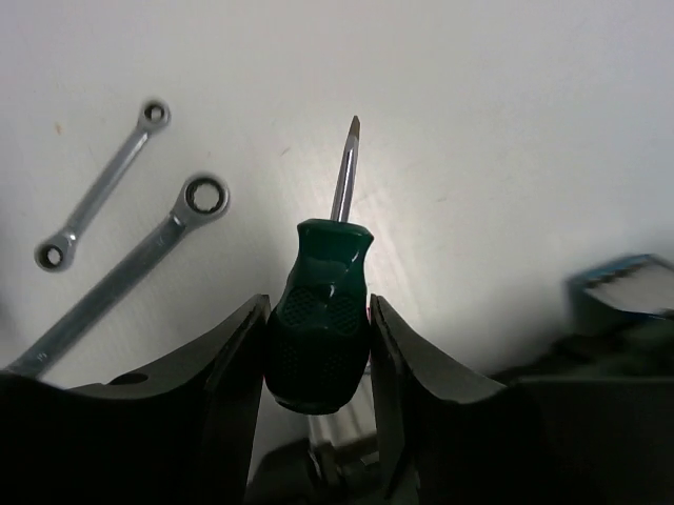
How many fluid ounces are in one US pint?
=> There are 16 US fluid ounces in one US pint.
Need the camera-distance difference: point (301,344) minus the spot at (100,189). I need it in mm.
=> about -158 millimetres
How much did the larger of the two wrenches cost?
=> The photo can't tell us what the wrench cost.
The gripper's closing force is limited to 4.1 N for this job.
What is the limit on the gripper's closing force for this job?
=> The closing force is limited to 4.1 N.
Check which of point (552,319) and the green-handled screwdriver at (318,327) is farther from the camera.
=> point (552,319)
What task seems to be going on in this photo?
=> Gripping a screwdriver
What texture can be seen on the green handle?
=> It has patches of small, raised textured dots.
